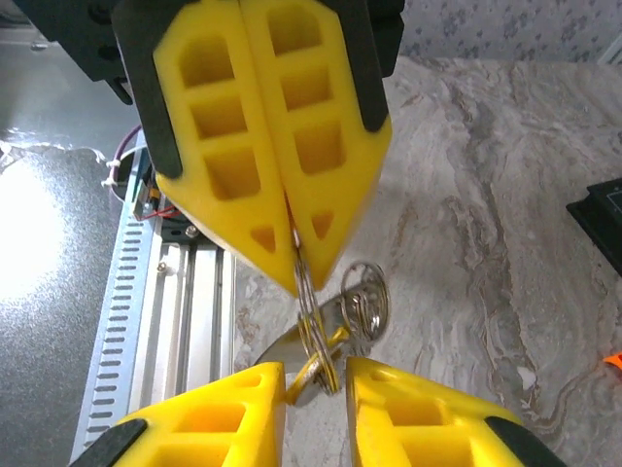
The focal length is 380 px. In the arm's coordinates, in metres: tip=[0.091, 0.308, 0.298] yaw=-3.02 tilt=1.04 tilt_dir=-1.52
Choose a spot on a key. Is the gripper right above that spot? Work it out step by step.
Key: at (317, 371)
Spot straight below the gripper: (316, 378)
Error right in the image ≈ 0.000 m
Error up in the image ≈ 0.002 m
Image right, in the arm's axes = (cos(yaw), sin(yaw)) = (cos(-3.02), sin(-3.02)) = (-0.993, -0.121)
Image up, in the arm's axes = (-sin(yaw), cos(yaw)) = (0.121, -0.993)
Move = error right × image right + error up × image up = 0.000 × (-0.993, -0.121) + 0.002 × (0.121, -0.993) = (0.000, -0.002) m
Goal = tip + move = (0.091, 0.308) + (0.000, -0.002) = (0.091, 0.306) m
Length of the move = √(0.000² + (-0.002)²) = 0.002 m
Lined up (within 0.02 m)? 0.002 < 0.02, so yes
